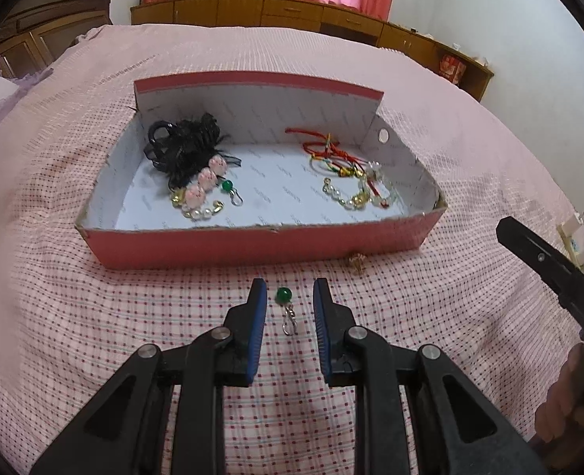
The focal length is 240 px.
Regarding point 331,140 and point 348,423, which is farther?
point 331,140

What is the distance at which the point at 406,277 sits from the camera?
6.98 inches

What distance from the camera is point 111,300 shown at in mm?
126

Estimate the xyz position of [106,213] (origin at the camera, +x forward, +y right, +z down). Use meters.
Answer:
(0.148, -0.145, -0.017)

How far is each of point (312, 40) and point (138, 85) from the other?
0.865 m

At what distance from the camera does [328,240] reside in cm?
15.2

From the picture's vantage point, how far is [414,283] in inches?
6.93

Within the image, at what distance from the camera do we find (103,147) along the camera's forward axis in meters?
0.205

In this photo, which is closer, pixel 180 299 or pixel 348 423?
pixel 348 423

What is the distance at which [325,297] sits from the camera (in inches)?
3.96

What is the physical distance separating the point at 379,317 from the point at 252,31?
1099 millimetres

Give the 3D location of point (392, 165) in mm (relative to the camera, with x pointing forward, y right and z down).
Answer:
(246, 113, -80)

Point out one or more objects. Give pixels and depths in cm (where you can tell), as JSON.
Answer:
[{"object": "black hair clip", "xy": [185, 147], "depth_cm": 18.8}, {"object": "red box", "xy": [252, 244], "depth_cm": 14.0}, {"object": "green bead earring", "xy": [229, 189], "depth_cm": 20.5}, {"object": "pink bead bracelet", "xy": [201, 189]}, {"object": "pearl bracelet", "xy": [355, 197]}]

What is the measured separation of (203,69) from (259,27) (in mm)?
733

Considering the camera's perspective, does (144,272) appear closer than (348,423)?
No

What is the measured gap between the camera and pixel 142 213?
17.8cm

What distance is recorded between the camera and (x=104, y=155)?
20.4 cm

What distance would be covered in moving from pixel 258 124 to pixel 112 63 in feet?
2.093
